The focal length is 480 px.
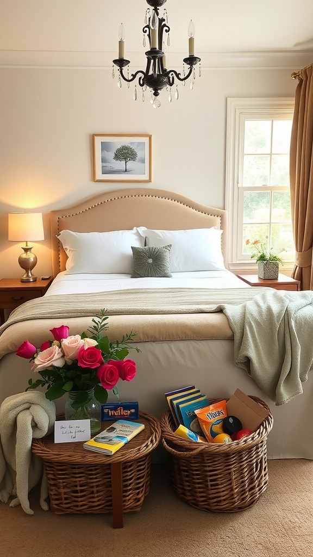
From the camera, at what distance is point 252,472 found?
206 centimetres

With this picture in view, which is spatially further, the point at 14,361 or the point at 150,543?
the point at 14,361

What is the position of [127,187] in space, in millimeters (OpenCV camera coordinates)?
(-267, -847, 4508)

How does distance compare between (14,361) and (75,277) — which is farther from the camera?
(75,277)

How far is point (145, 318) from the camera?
2.35 meters

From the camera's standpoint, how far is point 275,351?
7.51 feet

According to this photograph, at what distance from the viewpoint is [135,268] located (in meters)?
3.91

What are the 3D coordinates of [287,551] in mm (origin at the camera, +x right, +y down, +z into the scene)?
(488, 1020, 1799)

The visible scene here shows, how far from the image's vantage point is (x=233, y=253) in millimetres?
4723

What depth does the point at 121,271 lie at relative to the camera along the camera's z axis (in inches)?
161

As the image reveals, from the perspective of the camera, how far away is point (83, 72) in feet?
14.1

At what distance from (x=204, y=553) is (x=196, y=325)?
3.11ft

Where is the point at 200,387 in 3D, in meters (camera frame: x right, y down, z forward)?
(0.21, 0.52, 2.32)

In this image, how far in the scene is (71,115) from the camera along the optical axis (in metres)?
4.36

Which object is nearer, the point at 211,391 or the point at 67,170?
the point at 211,391

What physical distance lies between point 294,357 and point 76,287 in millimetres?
1787

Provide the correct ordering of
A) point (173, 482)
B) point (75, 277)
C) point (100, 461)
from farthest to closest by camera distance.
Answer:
1. point (75, 277)
2. point (173, 482)
3. point (100, 461)

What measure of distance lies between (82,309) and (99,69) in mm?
2739

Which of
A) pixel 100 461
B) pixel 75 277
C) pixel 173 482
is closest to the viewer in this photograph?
pixel 100 461

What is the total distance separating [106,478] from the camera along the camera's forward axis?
1.94 meters

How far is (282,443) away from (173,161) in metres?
2.89

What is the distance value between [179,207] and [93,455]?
2981mm

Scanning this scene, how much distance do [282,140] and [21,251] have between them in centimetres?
269
